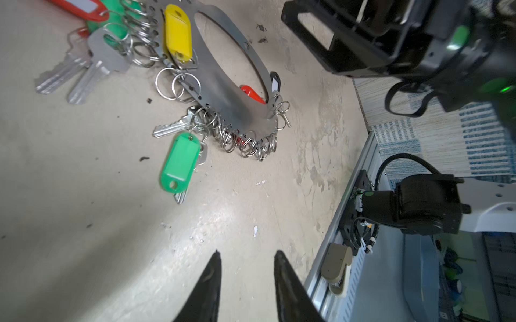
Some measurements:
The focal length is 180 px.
1. Suppose the image were accidentally flipped horizontally. Would the yellow tag at column 178, row 27 then show up to the left or right of the red tag at column 81, row 11?
left
2. Sliding the red tag at column 81, row 11 straight sideways out of the frame, which way is the shorter trip, left or right?
left
3. If this photo were turned upside down, which would then appear higher in it: the red tag at column 81, row 11 or the green tag at column 180, row 165?
the green tag
4. If the robot shifts sideways to the camera's right, does it go away from or toward the green tag at column 180, row 165?
away from
